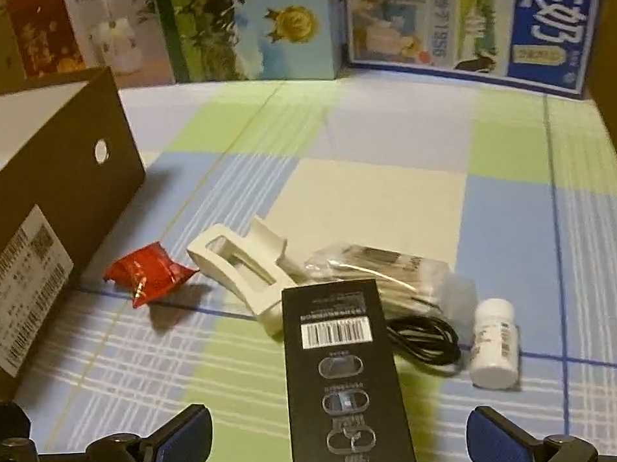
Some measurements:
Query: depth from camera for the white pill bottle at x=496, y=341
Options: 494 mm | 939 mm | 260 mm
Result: 260 mm
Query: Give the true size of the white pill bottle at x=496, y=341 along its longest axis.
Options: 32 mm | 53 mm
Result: 53 mm
